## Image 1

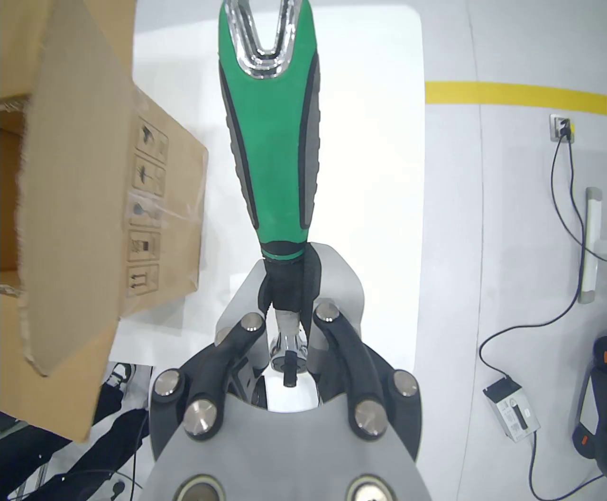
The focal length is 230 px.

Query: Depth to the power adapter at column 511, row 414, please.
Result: The power adapter at column 511, row 414 is at a depth of 81.3 centimetres.
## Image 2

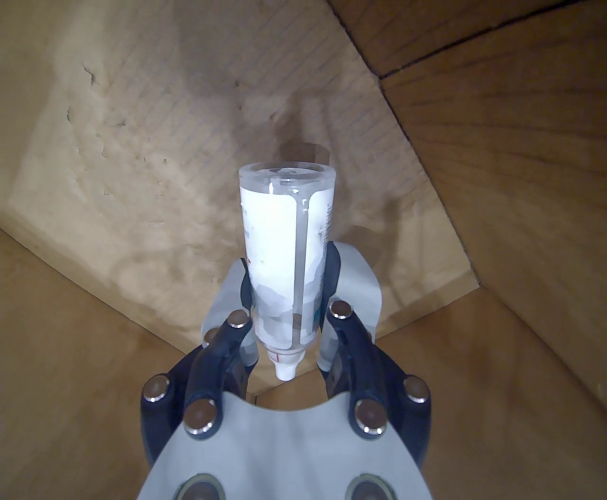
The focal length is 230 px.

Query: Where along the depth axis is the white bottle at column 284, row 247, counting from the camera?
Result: In camera coordinates, the white bottle at column 284, row 247 has a depth of 9.1 centimetres.
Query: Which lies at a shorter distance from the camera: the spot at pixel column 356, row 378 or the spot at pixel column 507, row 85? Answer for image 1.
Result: Of the spot at pixel column 356, row 378 and the spot at pixel column 507, row 85, nearest the camera position is the spot at pixel column 356, row 378.
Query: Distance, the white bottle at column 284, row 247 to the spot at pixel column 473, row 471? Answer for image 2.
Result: The straight-line distance between the white bottle at column 284, row 247 and the spot at pixel column 473, row 471 is 13.7 centimetres.
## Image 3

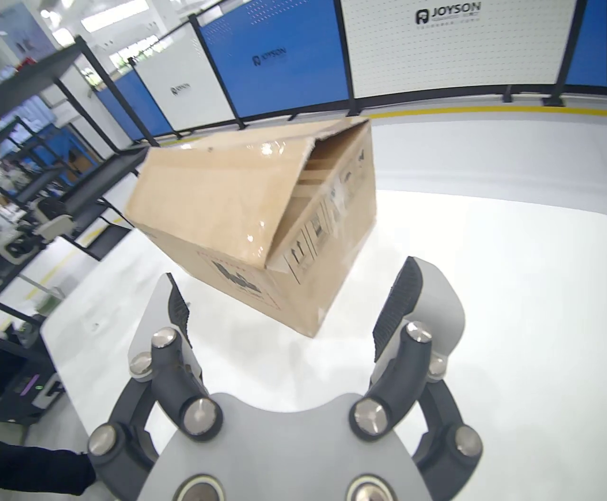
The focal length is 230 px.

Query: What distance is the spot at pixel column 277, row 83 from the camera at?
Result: The distance from the camera to the spot at pixel column 277, row 83 is 232.8 centimetres.
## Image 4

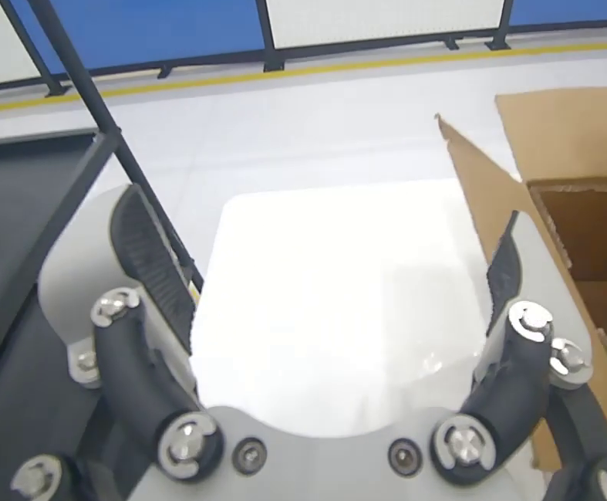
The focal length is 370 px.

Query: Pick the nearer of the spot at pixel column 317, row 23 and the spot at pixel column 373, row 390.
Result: Between the spot at pixel column 317, row 23 and the spot at pixel column 373, row 390, the one closer to the camera is the spot at pixel column 373, row 390.
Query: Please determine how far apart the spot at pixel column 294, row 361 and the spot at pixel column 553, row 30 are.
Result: The real-world distance between the spot at pixel column 294, row 361 and the spot at pixel column 553, row 30 is approximately 276.0 centimetres.
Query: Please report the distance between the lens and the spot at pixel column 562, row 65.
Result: The distance from the camera to the spot at pixel column 562, row 65 is 190.1 centimetres.
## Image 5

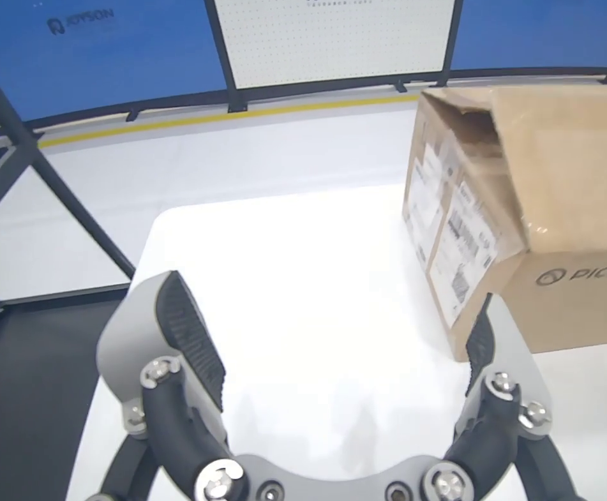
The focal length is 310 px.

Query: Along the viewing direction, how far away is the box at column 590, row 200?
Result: Along the camera's viewing axis, the box at column 590, row 200 is 17.6 centimetres out.
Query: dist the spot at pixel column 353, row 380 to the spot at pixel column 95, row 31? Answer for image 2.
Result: distance from the spot at pixel column 353, row 380 to the spot at pixel column 95, row 31 is roughly 17.2 centimetres
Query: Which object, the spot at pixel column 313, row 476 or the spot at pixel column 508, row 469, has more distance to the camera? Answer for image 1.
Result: Out of the spot at pixel column 313, row 476 and the spot at pixel column 508, row 469, the one further from the camera is the spot at pixel column 508, row 469.
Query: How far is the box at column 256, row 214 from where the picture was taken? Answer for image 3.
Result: In camera coordinates, the box at column 256, row 214 has a depth of 20.4 centimetres.
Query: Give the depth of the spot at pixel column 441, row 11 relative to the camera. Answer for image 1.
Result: In camera coordinates, the spot at pixel column 441, row 11 has a depth of 92.0 centimetres.
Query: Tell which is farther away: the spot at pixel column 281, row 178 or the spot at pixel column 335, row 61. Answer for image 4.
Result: For the spot at pixel column 281, row 178 versus the spot at pixel column 335, row 61, the deeper object is the spot at pixel column 335, row 61.
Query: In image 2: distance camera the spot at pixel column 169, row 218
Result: Along the camera's viewing axis, the spot at pixel column 169, row 218 is 13.4 centimetres out.
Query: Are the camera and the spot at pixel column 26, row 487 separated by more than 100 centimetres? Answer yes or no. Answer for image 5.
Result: no
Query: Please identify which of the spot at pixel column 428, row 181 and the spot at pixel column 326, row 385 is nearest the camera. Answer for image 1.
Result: Between the spot at pixel column 326, row 385 and the spot at pixel column 428, row 181, the nearer to the camera turns out to be the spot at pixel column 326, row 385.
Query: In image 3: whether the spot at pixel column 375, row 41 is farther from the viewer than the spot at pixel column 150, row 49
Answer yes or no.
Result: no
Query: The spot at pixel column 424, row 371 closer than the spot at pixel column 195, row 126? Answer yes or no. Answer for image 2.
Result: no
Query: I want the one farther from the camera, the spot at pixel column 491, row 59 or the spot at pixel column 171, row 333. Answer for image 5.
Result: Given the spot at pixel column 491, row 59 and the spot at pixel column 171, row 333, the farther one from the lens is the spot at pixel column 491, row 59.
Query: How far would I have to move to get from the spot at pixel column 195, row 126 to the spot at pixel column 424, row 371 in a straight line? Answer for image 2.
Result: From the spot at pixel column 195, row 126 to the spot at pixel column 424, row 371 it is 19.3 centimetres.
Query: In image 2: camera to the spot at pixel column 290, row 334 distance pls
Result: The range from the camera to the spot at pixel column 290, row 334 is 10.9 centimetres.
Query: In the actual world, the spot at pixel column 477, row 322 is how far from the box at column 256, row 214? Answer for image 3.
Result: The spot at pixel column 477, row 322 and the box at column 256, row 214 sit about 27.0 centimetres from each other.
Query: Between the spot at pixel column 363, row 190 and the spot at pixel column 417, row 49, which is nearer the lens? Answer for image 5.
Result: Comparing the spot at pixel column 417, row 49 with the spot at pixel column 363, row 190, the nearer to the camera is the spot at pixel column 363, row 190.
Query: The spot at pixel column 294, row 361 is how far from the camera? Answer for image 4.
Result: The depth of the spot at pixel column 294, row 361 is 42.0 centimetres.
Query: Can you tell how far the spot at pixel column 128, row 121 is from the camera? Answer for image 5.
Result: Judging by eye, the spot at pixel column 128, row 121 is 230.7 centimetres from the camera.
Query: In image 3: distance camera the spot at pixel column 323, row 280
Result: The picture puts the spot at pixel column 323, row 280 at a depth of 28.3 centimetres.
